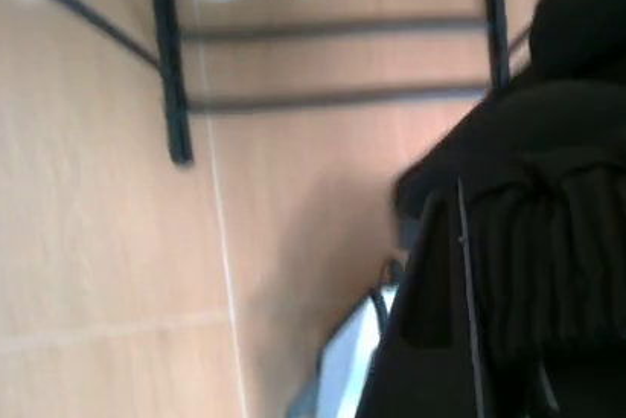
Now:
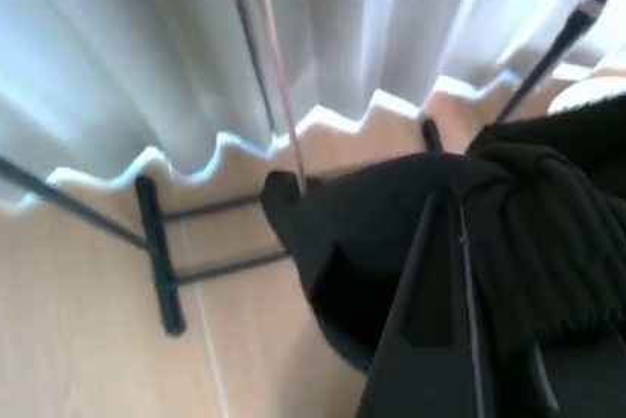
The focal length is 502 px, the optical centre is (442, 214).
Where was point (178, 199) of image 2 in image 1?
[198, 13]
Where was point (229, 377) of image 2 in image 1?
[232, 220]
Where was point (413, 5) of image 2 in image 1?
out of view
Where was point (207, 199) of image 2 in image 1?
[230, 21]
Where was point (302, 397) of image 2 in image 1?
[304, 255]
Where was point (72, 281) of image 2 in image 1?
[79, 88]
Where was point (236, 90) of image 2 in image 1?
out of view
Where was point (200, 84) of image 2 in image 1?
out of view
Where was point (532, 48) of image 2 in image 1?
out of view
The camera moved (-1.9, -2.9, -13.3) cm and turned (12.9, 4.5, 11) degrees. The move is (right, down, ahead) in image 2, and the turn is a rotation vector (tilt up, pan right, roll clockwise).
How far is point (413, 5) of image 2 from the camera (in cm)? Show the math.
Match in image 1: out of view, so can't triangulate
Estimated depth ≈ 103.5 cm
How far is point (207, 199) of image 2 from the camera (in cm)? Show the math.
Match in image 1: (230, 21)
Lens distortion: small
Corrected for the turn = (230, 21) rotated by (-12.9, -4.5, -11) degrees = (172, 183)
Parallax in x = 172 - 207 = -35 px
Pixels from centre = 172 - 442 = -270 px
Depth = (focal length · move right - pixels from centre · move ahead) / parallax = (502 · (-1.9) - (-270) · (-13.3)) / (-35) = (-953.8 - 3591) / (-35) = -4544.8 / (-35) = 129.9 cm
